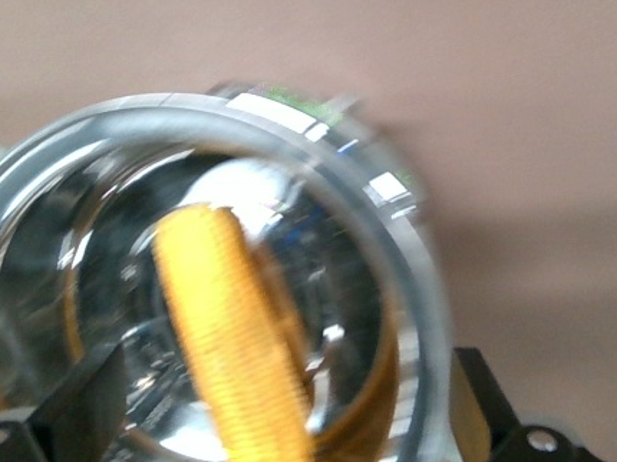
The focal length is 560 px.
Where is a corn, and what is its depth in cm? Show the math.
Location: (234, 346)
Edge pixels: (186, 363), (278, 331)
Size in pixels = √((278 - 186)² + (363 - 331)²) = 97 px
Physical size ≈ 4.3 cm
Distance = focal length × physical size / size in pixels = 560 × 4.3 / 97 = 24.8 cm
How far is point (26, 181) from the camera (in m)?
0.23
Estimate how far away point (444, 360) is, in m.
0.22
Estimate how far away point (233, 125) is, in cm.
21.9
